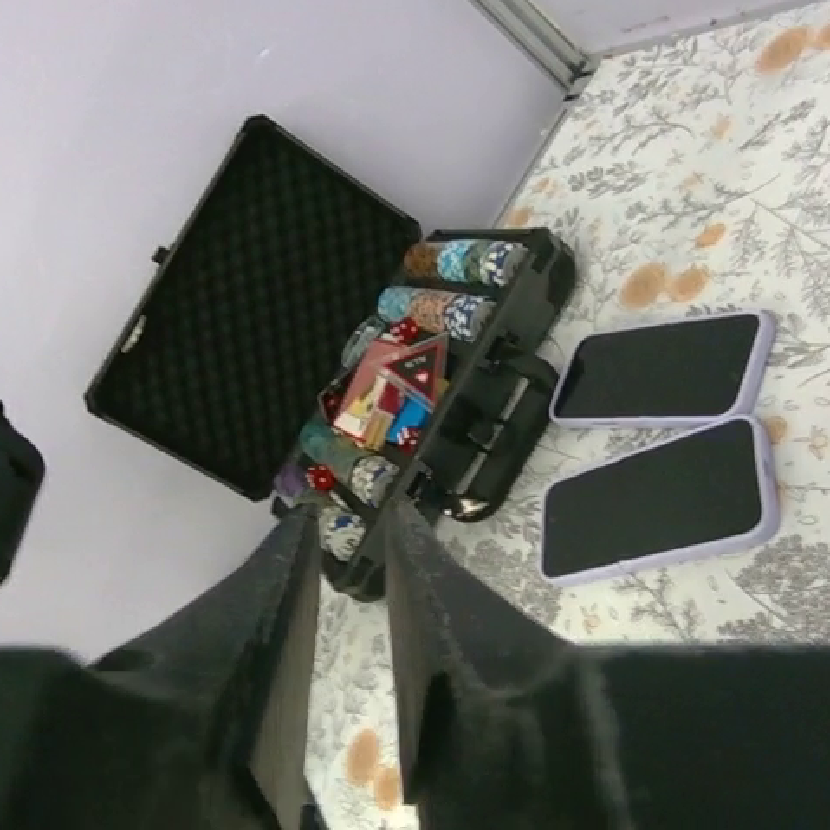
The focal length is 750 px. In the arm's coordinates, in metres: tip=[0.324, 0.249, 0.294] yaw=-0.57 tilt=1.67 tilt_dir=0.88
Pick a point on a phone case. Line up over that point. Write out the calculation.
Phone case: at (739, 543)
Spot straight below the gripper: right of the picture
Error right in the picture: about -0.023 m
Error up in the picture: about 0.149 m
Picture right, in the arm's axes = (cos(yaw), sin(yaw)) = (cos(-0.57), sin(-0.57)) = (0.842, -0.540)
Picture up, in the arm's axes = (-sin(yaw), cos(yaw)) = (0.540, 0.842)
Move = error right * picture right + error up * picture up = -0.023 * (0.842, -0.540) + 0.149 * (0.540, 0.842) = (0.061, 0.138) m
New position = tip + move = (0.324, 0.249) + (0.061, 0.138) = (0.385, 0.387) m
Length of the move = sqrt(0.061^2 + 0.138^2) = 0.151 m
Lined up before the move (within 0.02 m)? 0.151 >= 0.02, so no
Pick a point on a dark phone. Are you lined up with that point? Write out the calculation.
Dark phone: at (671, 499)
Spot straight below the gripper: right of the picture
Error right in the picture: about -0.045 m
Error up in the picture: about 0.192 m
Picture right, in the arm's axes = (cos(yaw), sin(yaw)) = (cos(-0.57), sin(-0.57)) = (0.842, -0.540)
Picture up, in the arm's axes = (-sin(yaw), cos(yaw)) = (0.540, 0.842)
Move = error right * picture right + error up * picture up = -0.045 * (0.842, -0.540) + 0.192 * (0.540, 0.842) = (0.066, 0.186) m
New position = tip + move = (0.324, 0.249) + (0.066, 0.186) = (0.390, 0.435) m
Length of the move = sqrt(0.066^2 + 0.186^2) = 0.197 m
Lined up (within 0.02 m)? 0.197 >= 0.02, so no
